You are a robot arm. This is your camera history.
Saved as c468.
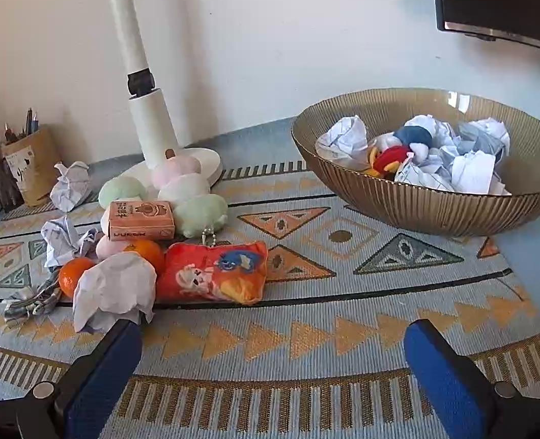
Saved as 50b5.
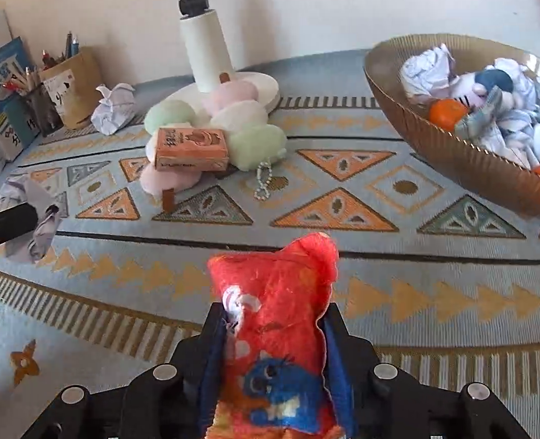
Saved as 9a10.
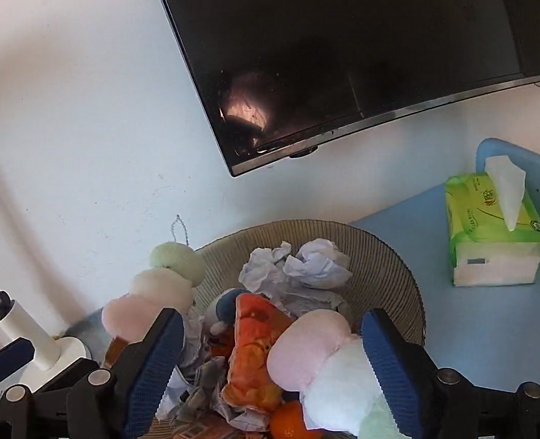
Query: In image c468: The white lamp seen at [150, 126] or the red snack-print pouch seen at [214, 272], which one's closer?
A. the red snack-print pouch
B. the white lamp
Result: A. the red snack-print pouch
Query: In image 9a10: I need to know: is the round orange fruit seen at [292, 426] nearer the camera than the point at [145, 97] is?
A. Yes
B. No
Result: A. Yes
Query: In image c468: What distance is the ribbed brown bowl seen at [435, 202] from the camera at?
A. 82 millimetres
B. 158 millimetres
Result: B. 158 millimetres
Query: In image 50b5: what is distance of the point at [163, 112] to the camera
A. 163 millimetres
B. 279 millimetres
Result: B. 279 millimetres
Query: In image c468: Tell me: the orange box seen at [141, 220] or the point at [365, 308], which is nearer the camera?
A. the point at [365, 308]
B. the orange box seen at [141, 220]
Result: A. the point at [365, 308]
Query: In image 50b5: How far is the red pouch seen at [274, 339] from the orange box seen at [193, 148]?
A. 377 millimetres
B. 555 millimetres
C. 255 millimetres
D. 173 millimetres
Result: D. 173 millimetres
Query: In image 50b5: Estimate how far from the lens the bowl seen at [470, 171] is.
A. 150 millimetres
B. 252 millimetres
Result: A. 150 millimetres
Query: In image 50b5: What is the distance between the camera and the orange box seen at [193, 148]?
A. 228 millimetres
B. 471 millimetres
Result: A. 228 millimetres
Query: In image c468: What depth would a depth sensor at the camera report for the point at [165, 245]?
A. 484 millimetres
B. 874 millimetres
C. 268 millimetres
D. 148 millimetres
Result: C. 268 millimetres
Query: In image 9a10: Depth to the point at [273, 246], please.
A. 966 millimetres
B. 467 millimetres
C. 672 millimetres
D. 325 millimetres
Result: D. 325 millimetres
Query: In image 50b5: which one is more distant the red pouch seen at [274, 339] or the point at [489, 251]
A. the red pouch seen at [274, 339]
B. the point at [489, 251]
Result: B. the point at [489, 251]
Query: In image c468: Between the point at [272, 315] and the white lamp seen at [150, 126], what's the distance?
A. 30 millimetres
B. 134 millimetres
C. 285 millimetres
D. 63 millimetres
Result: C. 285 millimetres
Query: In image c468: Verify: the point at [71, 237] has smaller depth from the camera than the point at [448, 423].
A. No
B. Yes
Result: A. No
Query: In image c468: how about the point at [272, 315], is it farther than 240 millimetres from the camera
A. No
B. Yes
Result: A. No
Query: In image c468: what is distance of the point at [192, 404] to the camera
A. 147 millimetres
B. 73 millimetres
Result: A. 147 millimetres
